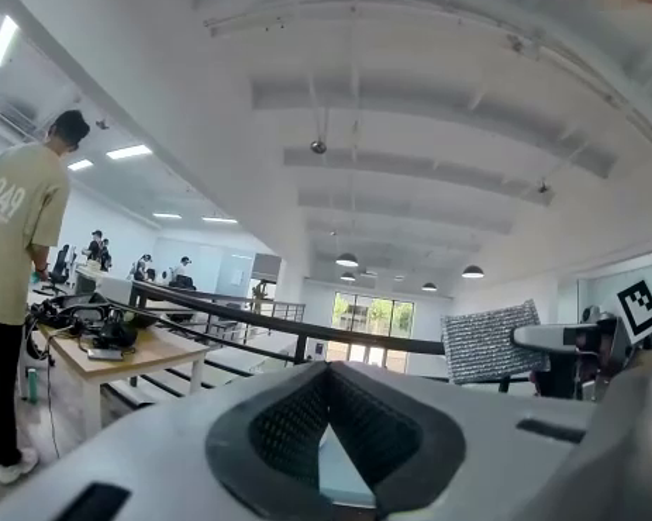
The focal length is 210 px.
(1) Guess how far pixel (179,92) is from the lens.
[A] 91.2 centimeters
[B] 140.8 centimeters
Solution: B
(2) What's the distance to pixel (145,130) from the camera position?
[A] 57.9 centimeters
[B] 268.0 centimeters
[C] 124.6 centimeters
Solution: C
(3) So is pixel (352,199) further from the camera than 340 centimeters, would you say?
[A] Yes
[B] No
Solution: A
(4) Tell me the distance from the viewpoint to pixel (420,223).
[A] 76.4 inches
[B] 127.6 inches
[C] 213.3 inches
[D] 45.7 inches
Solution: C
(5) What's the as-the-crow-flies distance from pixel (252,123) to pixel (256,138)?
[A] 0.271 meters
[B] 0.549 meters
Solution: A
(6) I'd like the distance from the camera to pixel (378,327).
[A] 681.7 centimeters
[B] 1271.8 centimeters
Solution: A
